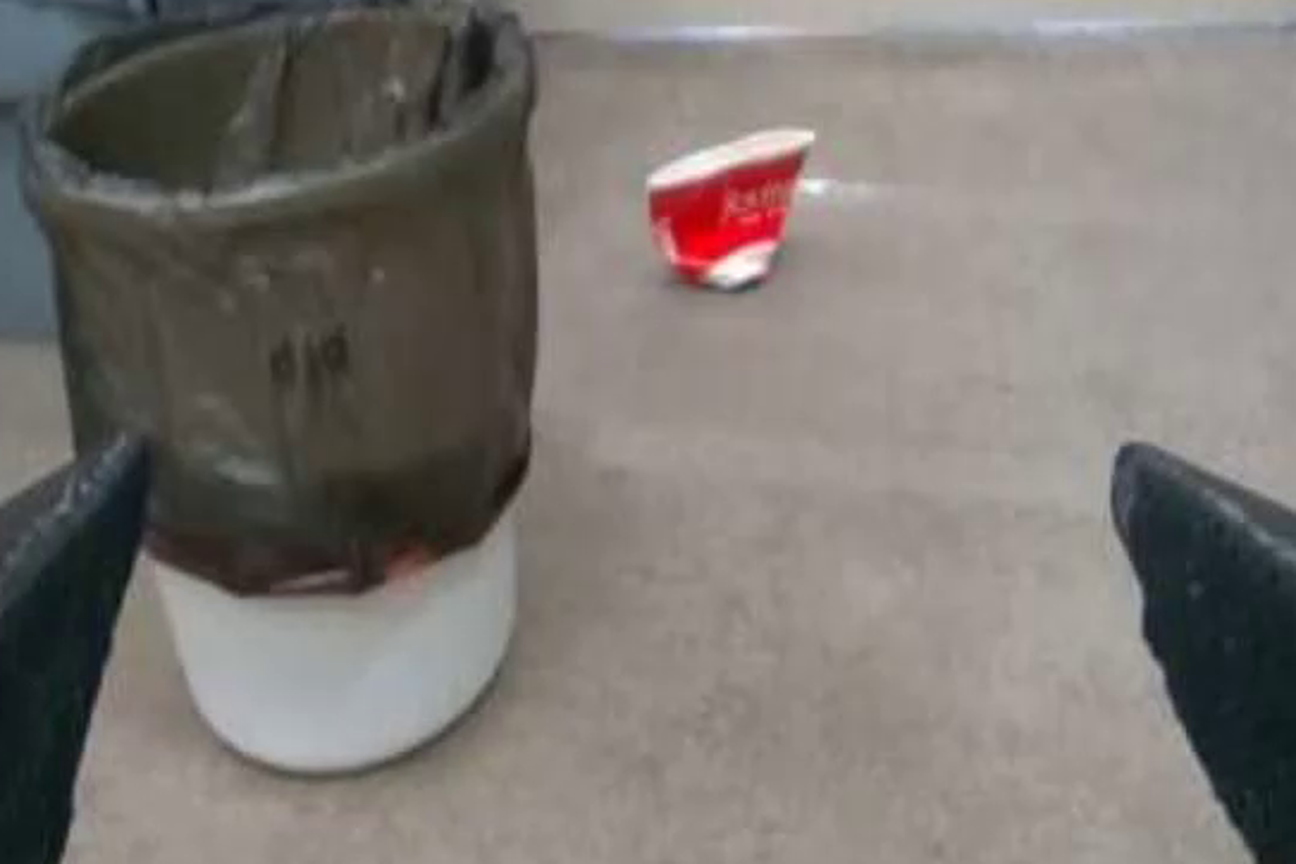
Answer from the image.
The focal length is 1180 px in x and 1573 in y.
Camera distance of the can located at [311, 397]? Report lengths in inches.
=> 19.8 inches.
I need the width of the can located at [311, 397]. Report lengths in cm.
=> 21.9 centimetres.
